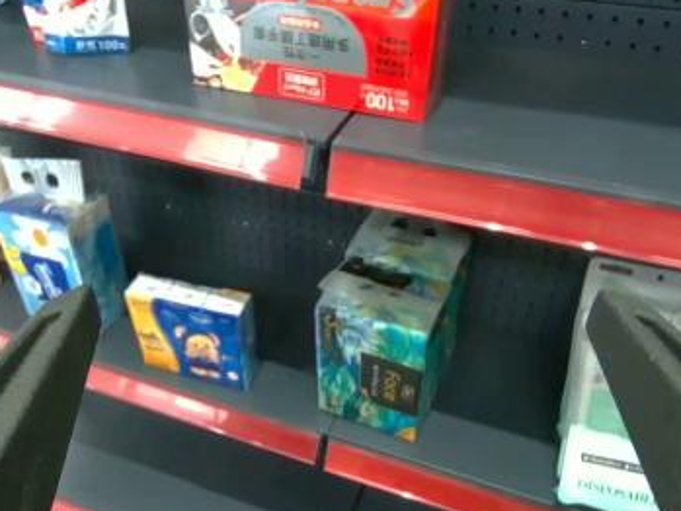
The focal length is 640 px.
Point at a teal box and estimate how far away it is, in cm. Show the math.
Location: (59, 240)
Edge pixels: (13, 274), (118, 245)
Span in pixels = sqrt((118 - 13)^2 + (274 - 245)^2) = 109 px
Actual span ≈ 15.1 cm
Depth = focal length * actual span / span in pixels = 640 * 15.1 / 109 = 88.7 cm
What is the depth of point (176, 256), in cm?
105.2
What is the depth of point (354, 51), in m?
0.55
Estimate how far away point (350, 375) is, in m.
0.76
